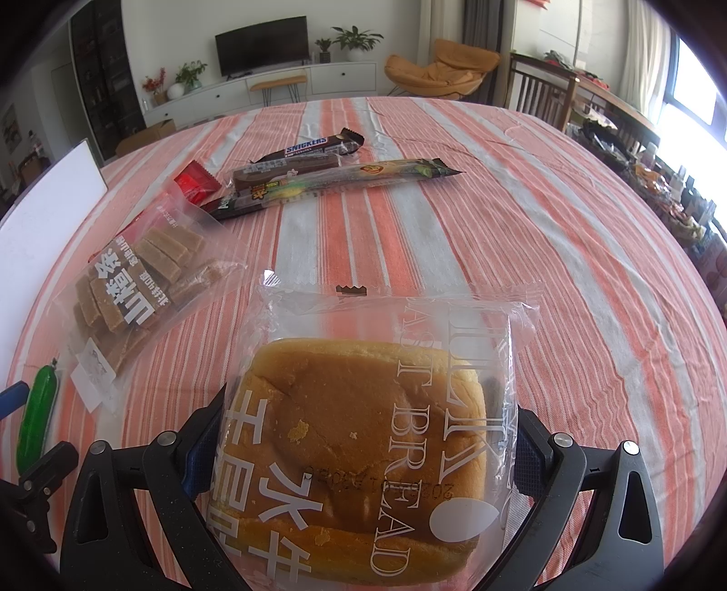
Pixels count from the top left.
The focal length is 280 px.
true distance the brown bar seen at (x=284, y=174) to the surface at (x=161, y=276) = 13.0 cm
depth at the bagged milk toast bread seen at (x=363, y=454) = 6.5 cm
est. distance the long green-brown bar seen at (x=341, y=181) to the surface at (x=559, y=202) = 20.6 cm
depth of the long green-brown bar seen at (x=341, y=181) = 20.0 cm
range to the brown bar seen at (x=284, y=174) = 20.8 cm
